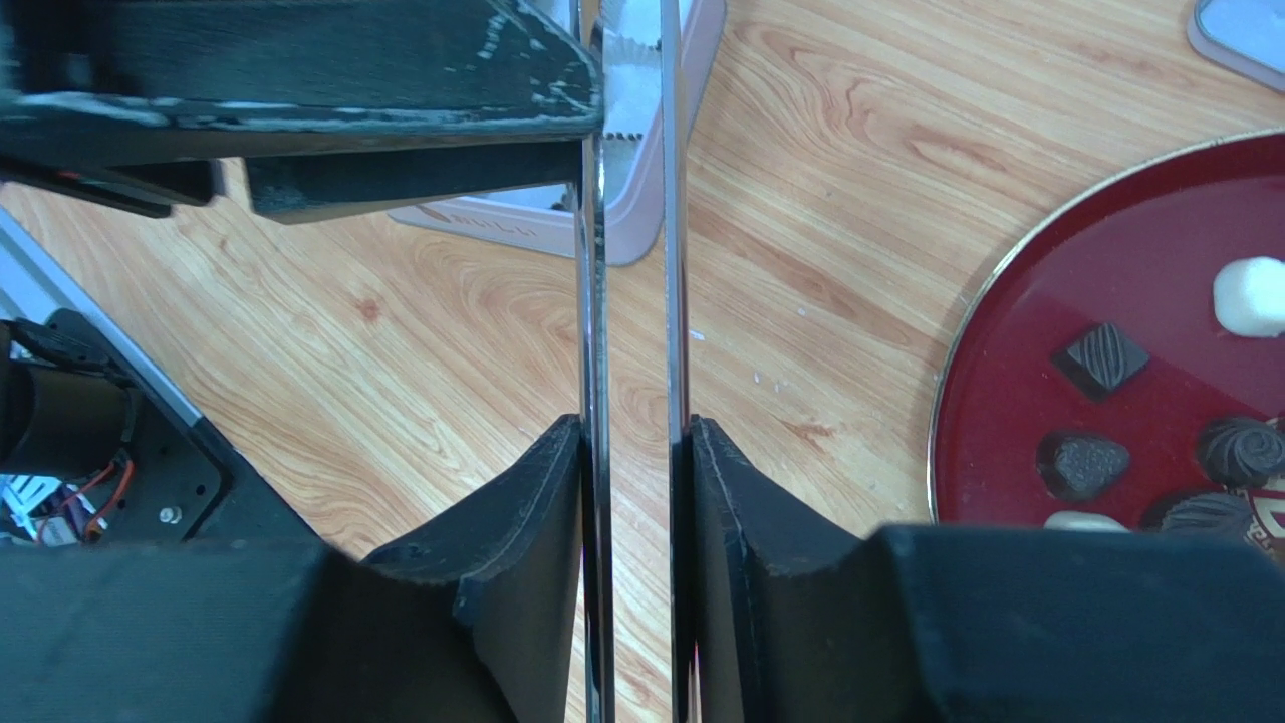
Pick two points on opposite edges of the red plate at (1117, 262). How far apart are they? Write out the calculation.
True size ≈ 14.3 cm
Edge pixels: (1106, 182), (1106, 514)
Size in the image = 514 - 182 = 332 px
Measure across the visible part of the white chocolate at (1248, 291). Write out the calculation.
True size ≈ 3.3 cm
Edge pixels: (1248, 258), (1248, 336)
Size in the image = 336 - 258 = 78 px
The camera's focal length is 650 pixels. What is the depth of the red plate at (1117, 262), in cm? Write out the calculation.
Distance from the camera = focal length * true size / size in the image = 650 * 14.3 / 332 = 28.0 cm
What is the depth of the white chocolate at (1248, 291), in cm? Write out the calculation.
Distance from the camera = focal length * true size / size in the image = 650 * 3.3 / 78 = 27.5 cm
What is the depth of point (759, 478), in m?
0.103
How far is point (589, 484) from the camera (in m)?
0.127
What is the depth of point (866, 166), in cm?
33.4
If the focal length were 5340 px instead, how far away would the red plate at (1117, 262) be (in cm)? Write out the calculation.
Distance from the camera = focal length * true size / size in the image = 5340 * 14.3 / 332 = 230.0 cm
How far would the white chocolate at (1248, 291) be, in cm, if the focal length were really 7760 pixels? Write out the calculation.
Distance from the camera = focal length * true size / size in the image = 7760 * 3.3 / 78 = 328.3 cm
